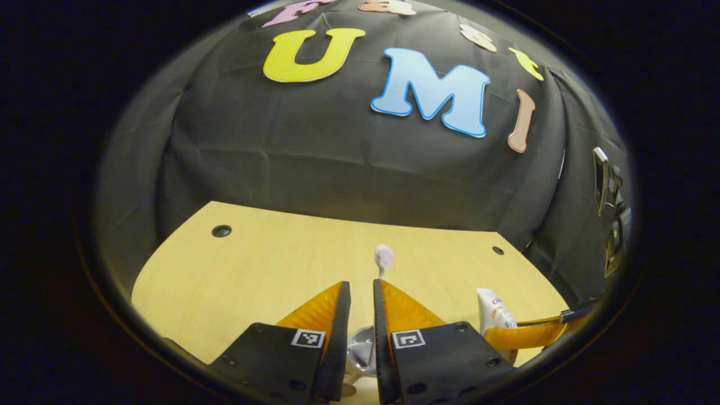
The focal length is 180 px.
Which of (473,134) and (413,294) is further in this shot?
(473,134)

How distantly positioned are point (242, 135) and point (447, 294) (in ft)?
2.66

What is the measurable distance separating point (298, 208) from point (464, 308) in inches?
23.91

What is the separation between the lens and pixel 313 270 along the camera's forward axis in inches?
14.23

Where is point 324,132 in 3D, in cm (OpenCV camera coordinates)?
(-10.9, -25.8, 50.0)

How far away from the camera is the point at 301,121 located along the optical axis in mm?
478

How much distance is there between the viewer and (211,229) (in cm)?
38.2

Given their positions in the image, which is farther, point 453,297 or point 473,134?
point 473,134

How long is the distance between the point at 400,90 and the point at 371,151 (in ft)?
0.82

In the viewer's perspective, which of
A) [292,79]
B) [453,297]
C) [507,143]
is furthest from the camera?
[507,143]

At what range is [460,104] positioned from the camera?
1.423ft

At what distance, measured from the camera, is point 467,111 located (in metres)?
0.44

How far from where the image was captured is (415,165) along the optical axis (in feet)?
1.83

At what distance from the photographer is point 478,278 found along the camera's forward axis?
1.299ft

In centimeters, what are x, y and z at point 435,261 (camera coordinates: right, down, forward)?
(21.5, 17.7, 46.1)

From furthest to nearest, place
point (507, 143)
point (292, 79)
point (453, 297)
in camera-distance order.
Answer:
point (507, 143) → point (292, 79) → point (453, 297)

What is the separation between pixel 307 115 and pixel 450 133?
46.2 cm

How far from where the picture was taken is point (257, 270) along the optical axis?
31.5 cm

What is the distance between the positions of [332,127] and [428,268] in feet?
1.76

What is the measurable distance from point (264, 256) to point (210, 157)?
1.725 feet

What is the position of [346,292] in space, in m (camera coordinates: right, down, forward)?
(-0.011, 0.072, 0.120)

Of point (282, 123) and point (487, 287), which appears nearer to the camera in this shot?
point (487, 287)

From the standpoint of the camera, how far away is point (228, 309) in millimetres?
200
